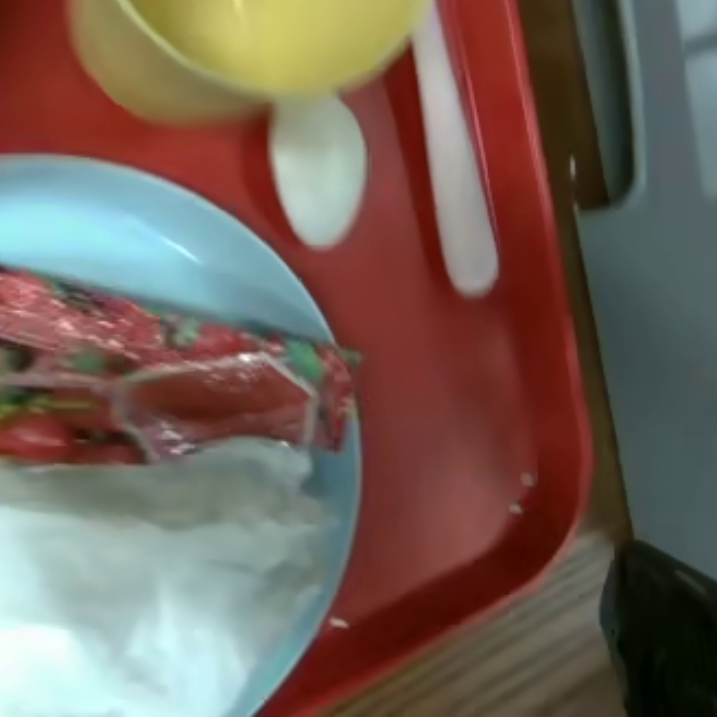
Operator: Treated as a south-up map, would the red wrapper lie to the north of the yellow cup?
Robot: Yes
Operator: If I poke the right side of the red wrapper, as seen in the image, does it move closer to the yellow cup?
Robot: No
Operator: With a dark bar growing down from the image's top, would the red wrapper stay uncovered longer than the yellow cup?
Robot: Yes
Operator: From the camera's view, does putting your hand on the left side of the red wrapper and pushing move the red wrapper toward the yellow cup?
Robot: Yes
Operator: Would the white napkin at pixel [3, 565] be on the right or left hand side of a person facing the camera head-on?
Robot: Right
